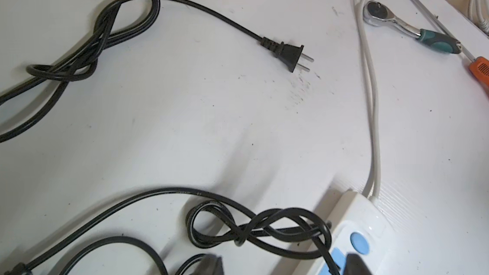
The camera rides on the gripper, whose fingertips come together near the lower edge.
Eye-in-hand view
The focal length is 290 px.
The power strip located at (360,228) lies to the gripper's right.
For the fingertips to be even with the black plug located at (288,53), the arm must advance 0.24 m.
Seen from the camera, the power strip located at (360,228) lies at a depth of 0.26 m.
